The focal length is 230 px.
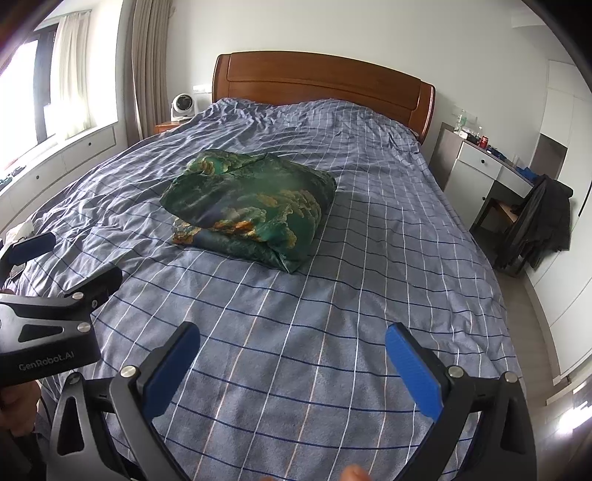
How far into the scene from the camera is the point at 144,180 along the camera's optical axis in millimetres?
594

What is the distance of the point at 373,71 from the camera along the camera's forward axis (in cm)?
122.9

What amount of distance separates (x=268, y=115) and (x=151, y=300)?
57.16 inches

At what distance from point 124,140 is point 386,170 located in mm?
2404

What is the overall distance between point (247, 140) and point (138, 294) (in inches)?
36.64

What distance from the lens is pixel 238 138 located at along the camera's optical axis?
3.219 feet

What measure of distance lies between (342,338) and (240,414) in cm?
16.4

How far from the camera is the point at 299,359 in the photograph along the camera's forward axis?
25.7 centimetres

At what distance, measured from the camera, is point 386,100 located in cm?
133.8

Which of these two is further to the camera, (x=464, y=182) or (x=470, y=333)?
(x=464, y=182)

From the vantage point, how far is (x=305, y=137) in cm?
112.3

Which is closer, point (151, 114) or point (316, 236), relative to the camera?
point (316, 236)

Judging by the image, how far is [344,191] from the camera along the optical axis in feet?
2.152

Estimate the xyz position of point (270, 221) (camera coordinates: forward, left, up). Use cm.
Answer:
(35.9, 3.3, 5.5)

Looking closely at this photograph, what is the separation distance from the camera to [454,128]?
1352 millimetres

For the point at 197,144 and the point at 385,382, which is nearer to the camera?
the point at 385,382

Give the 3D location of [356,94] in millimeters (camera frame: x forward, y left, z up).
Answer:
(1361, -501, 1234)

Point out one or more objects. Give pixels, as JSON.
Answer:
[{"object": "white desk", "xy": [488, 166]}, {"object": "dark jacket", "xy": [536, 221]}]
